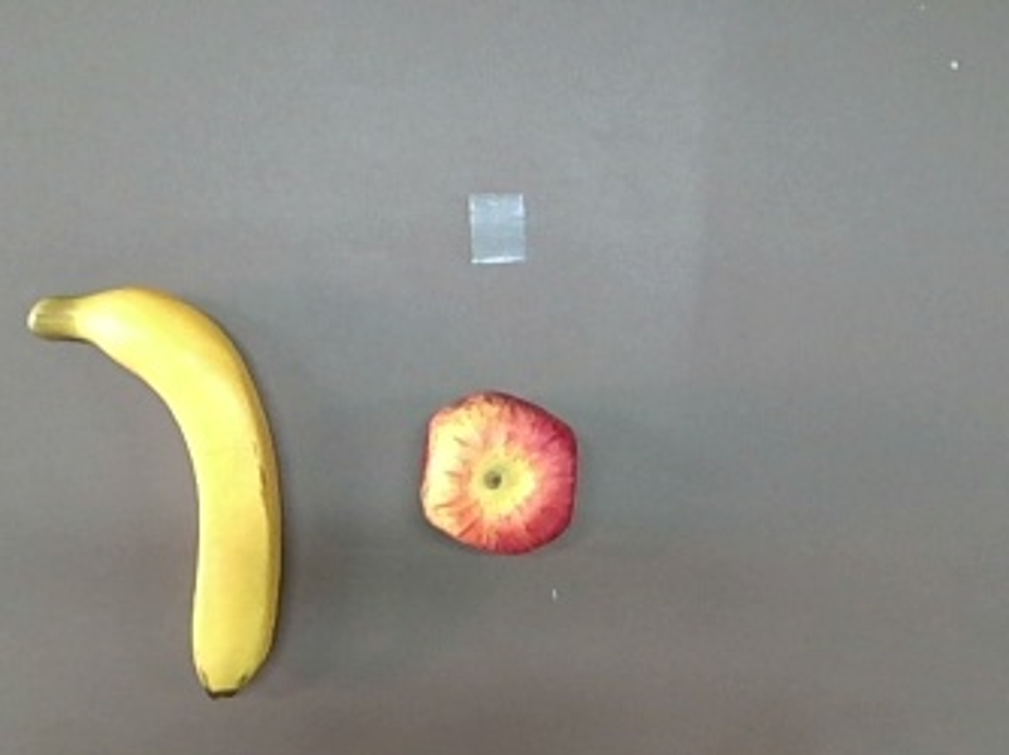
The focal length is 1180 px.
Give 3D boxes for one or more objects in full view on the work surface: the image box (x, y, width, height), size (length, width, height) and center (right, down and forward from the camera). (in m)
- yellow banana: [27, 287, 254, 411], [0.184, 0.078, 0.036], [-0.133, 0.041, 0.512] m

